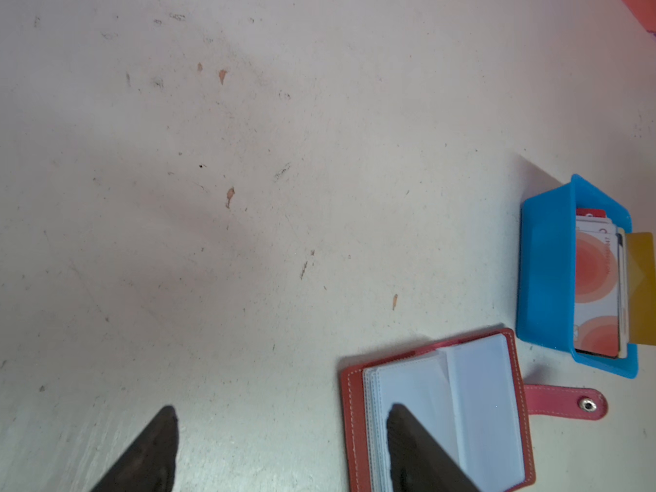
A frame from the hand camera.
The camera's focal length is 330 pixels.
### Find the distance between the yellow card at pixel <646, 287> and the point at <13, 184>.
16.5 in

### ok so the yellow card at pixel <646, 287> and the point at <111, 57>, which one is further away from the camera in this shot
The yellow card at pixel <646, 287>

### How much further away from here is the point at <519, 376> than the point at <16, 236>?
5.9 in

### the depth at the point at <357, 136>?
8.6 in

### If I'm looking through this camera, how far away is the point at <13, 184>?
4.6 in

### Find the distance between the point at <545, 162> and the camera.
13.4 in

### Tell me the distance between the point at <519, 376> and the point at <545, 162>.
7.5 in

